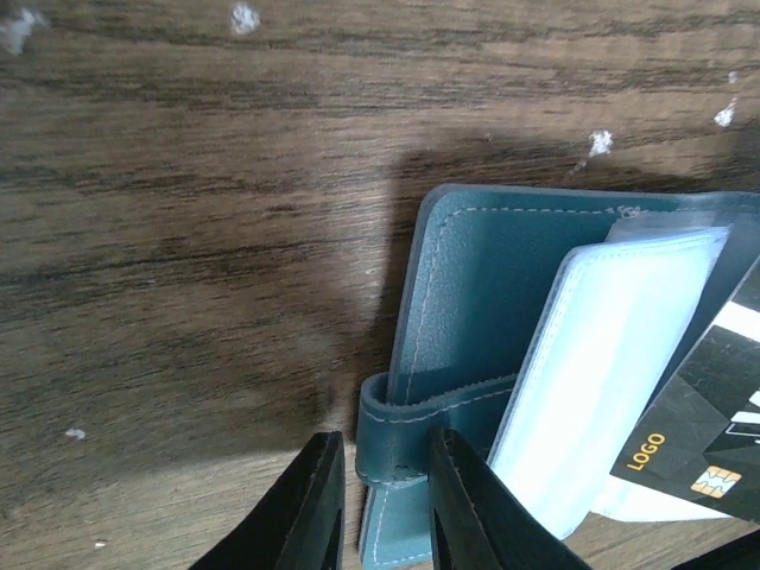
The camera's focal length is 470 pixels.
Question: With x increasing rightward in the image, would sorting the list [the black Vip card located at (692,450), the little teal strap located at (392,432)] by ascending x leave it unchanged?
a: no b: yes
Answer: a

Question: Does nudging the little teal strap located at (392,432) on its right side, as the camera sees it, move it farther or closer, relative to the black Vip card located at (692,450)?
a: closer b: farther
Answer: b

